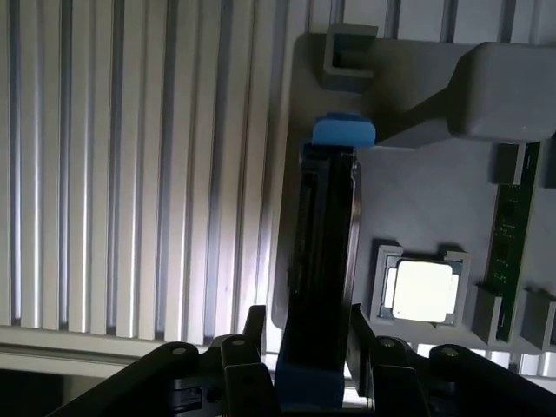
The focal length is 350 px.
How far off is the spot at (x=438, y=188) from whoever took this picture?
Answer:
28.4 centimeters.
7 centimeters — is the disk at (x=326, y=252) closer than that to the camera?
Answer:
Nope.
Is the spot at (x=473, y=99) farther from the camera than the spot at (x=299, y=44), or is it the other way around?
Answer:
The spot at (x=299, y=44).
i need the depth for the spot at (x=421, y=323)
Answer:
28.0 centimeters.
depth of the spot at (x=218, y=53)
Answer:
26.7 centimeters.
